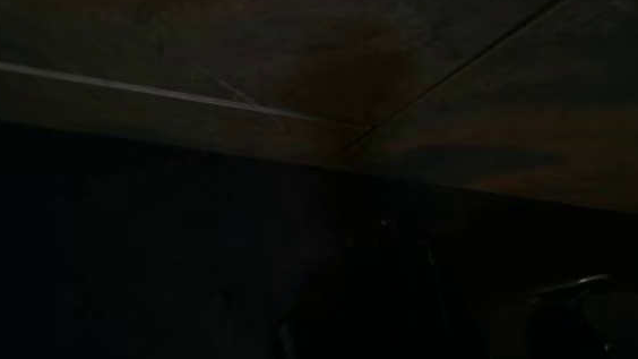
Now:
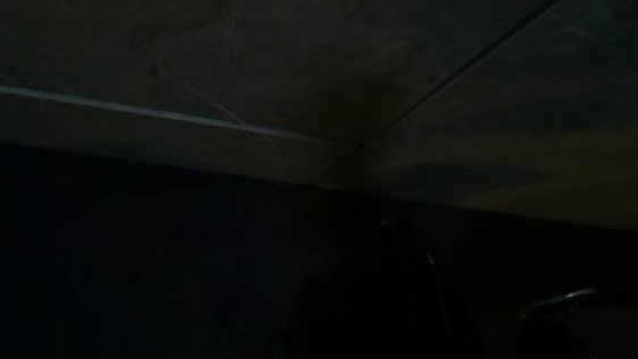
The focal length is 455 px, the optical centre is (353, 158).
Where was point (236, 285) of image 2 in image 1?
[242, 267]
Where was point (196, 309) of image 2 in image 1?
[202, 290]
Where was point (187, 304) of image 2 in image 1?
[192, 285]
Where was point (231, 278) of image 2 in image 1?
[237, 259]
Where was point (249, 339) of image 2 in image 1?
[255, 320]
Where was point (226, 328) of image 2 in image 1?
[232, 310]
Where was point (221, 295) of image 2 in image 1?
[226, 276]
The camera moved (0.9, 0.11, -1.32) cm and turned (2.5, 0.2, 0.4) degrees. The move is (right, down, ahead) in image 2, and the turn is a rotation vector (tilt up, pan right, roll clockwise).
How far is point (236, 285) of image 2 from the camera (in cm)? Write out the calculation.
Match in image 1: (242, 267)
Lens distortion: small
Without the rotation = (242, 267) rotated by (-2.5, -0.2, -0.4) degrees = (240, 289)
Shift in x = 240 - 236 = 4 px, too small to triangulate
Depth ≈ 63.2 cm
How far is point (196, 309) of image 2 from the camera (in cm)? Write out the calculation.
Match in image 1: (202, 290)
Lens distortion: small
Without the rotation = (202, 290) rotated by (-2.5, -0.2, -0.4) degrees = (199, 313)
Shift in y = 313 - 309 = 4 px, too small to triangulate
Depth ≈ 61.1 cm
